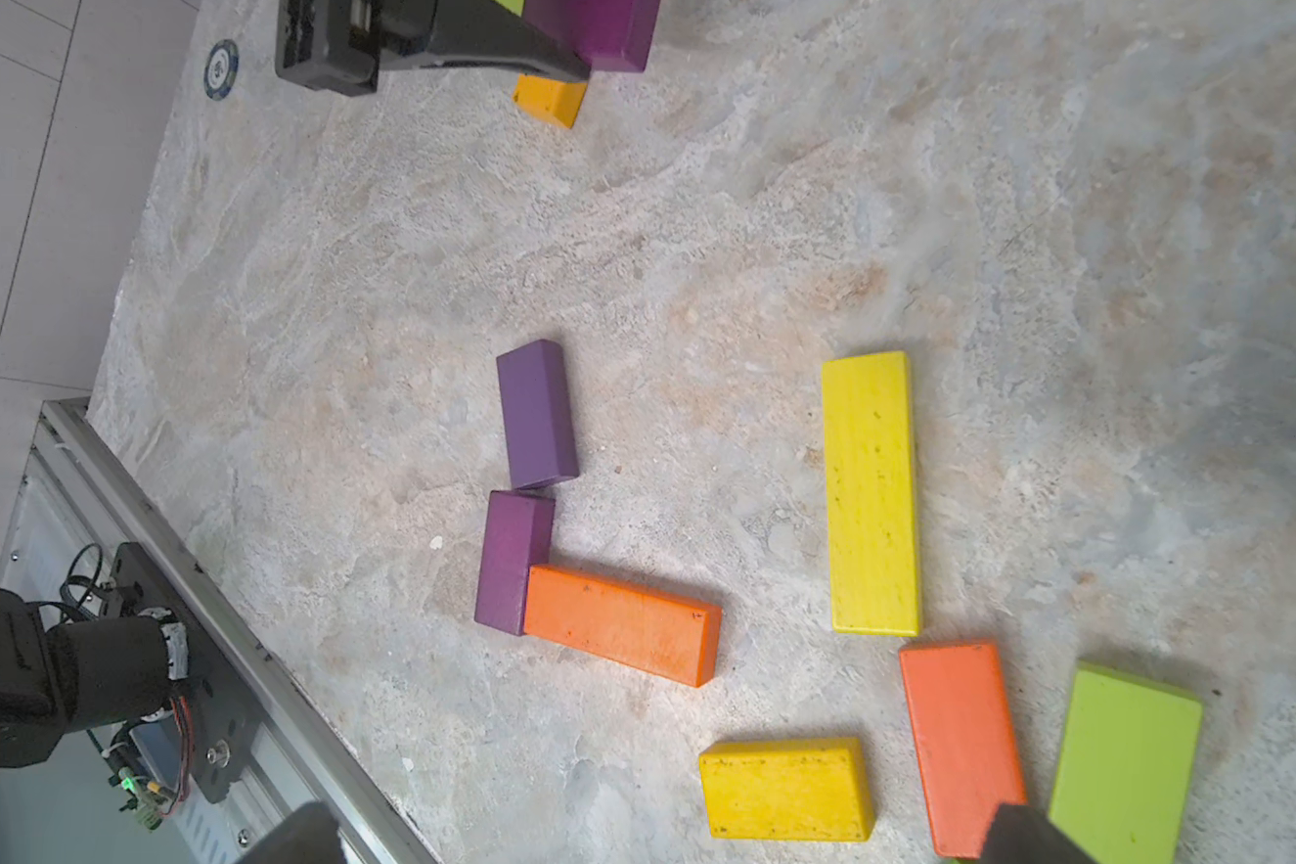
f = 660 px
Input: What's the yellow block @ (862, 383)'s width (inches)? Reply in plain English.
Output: The breadth of the yellow block @ (862, 383) is about 1 inch.
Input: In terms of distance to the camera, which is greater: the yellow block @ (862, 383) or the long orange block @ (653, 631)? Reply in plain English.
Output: Of the yellow block @ (862, 383) and the long orange block @ (653, 631), the one sitting further away is the long orange block.
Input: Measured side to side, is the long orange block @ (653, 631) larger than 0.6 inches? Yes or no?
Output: Yes.
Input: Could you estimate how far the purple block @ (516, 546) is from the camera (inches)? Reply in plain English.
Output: Relative to the camera, the purple block @ (516, 546) sits at a depth of 12 inches.
